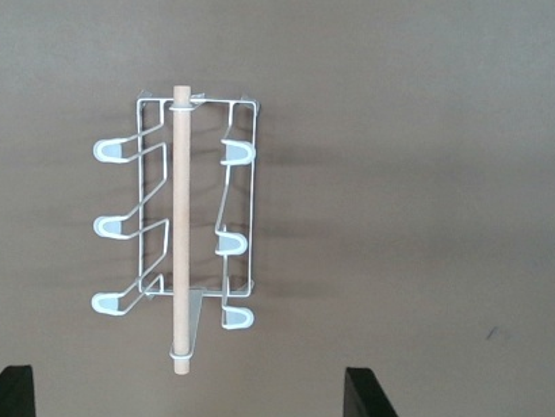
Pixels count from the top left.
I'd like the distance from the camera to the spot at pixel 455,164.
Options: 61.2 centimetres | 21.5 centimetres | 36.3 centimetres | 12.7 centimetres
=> 61.2 centimetres
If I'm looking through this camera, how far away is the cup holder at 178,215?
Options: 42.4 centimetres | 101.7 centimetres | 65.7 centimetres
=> 42.4 centimetres
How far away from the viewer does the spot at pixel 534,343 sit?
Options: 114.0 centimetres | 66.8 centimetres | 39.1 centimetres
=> 66.8 centimetres
